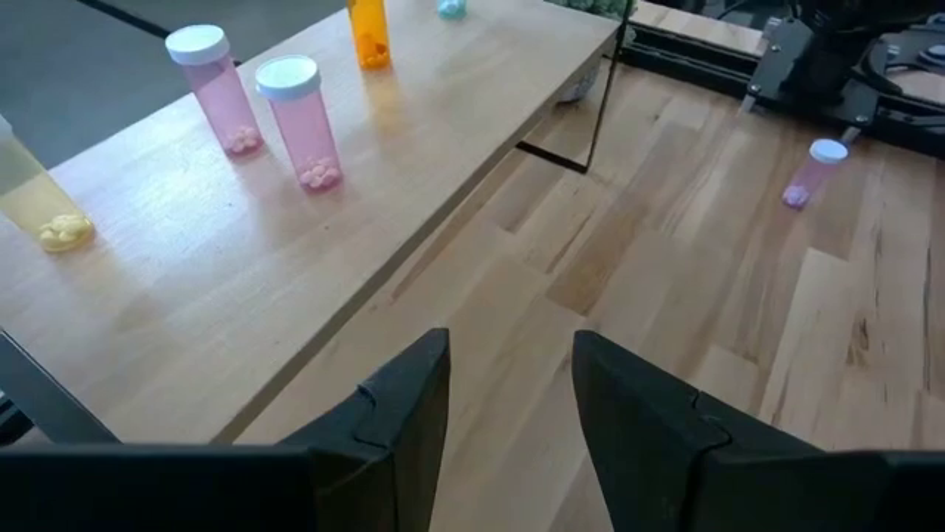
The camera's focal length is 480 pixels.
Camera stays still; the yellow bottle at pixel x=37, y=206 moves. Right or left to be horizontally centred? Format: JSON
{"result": "right"}
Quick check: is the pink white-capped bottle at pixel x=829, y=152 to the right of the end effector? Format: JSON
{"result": true}
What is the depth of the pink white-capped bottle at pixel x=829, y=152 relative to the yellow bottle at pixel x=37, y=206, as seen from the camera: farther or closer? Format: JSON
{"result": "farther"}
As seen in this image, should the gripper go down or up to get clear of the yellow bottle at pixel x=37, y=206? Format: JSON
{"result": "down"}
